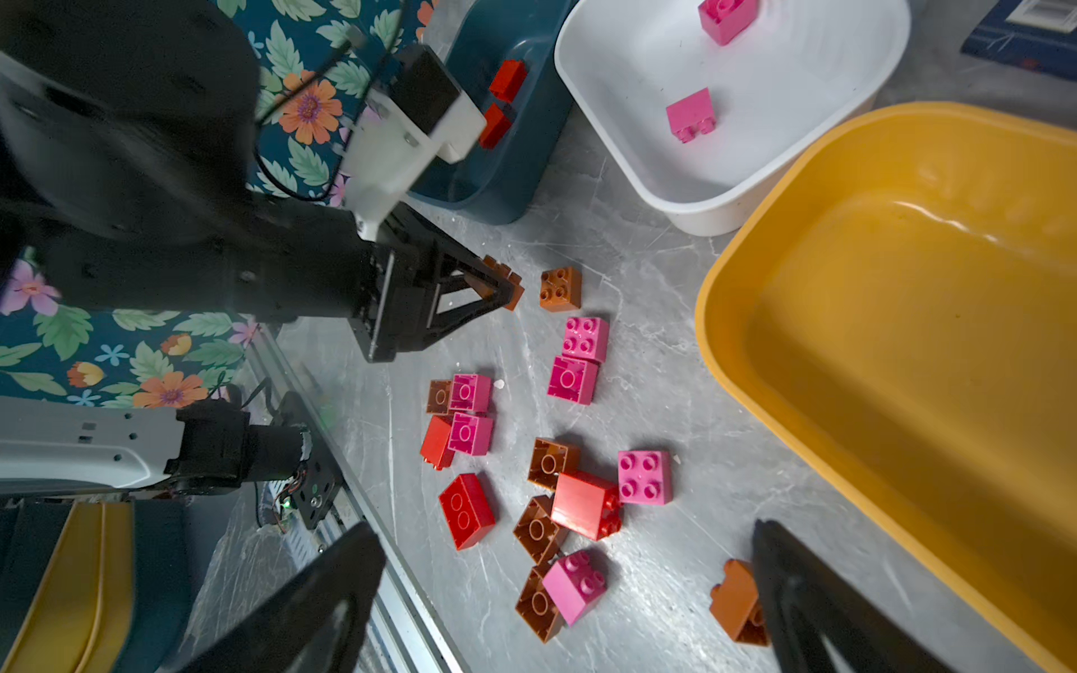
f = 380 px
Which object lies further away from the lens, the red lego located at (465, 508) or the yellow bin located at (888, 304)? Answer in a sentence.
Between the red lego located at (465, 508) and the yellow bin located at (888, 304), the one lying at greater depth is the red lego.

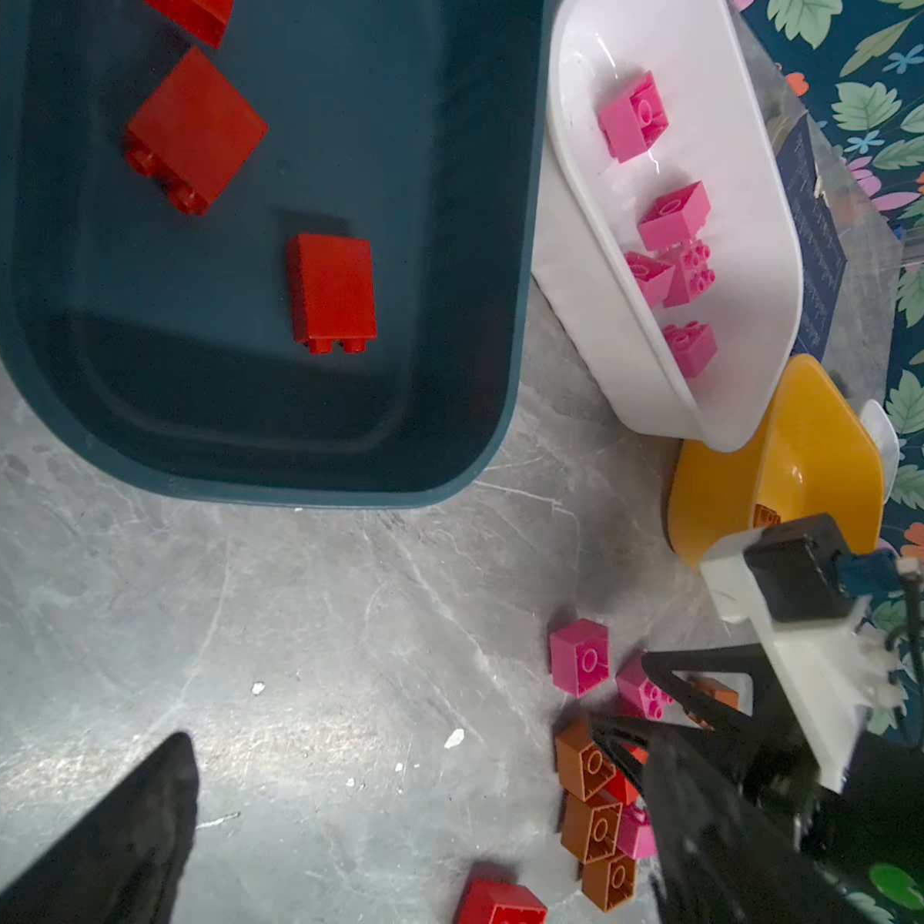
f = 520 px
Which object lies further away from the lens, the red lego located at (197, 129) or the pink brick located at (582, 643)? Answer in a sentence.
Between the red lego located at (197, 129) and the pink brick located at (582, 643), the one lying at greater depth is the pink brick.

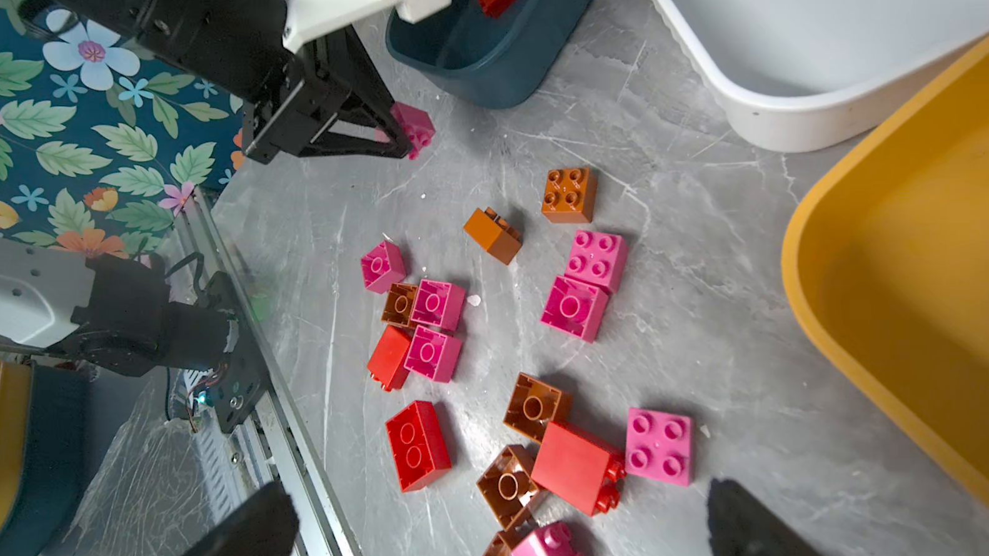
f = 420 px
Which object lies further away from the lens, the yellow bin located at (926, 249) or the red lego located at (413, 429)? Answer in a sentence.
Between the yellow bin located at (926, 249) and the red lego located at (413, 429), the one lying at greater depth is the red lego.

